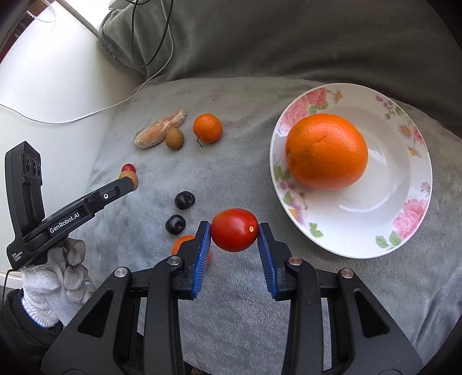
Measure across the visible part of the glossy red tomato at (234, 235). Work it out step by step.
Actual span ≈ 3.0 cm
Edge pixels: (234, 208), (234, 252)
Apparent span = 252 - 208 = 44 px
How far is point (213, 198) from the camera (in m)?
0.20
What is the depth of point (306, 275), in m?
0.07
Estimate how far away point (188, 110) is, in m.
0.26
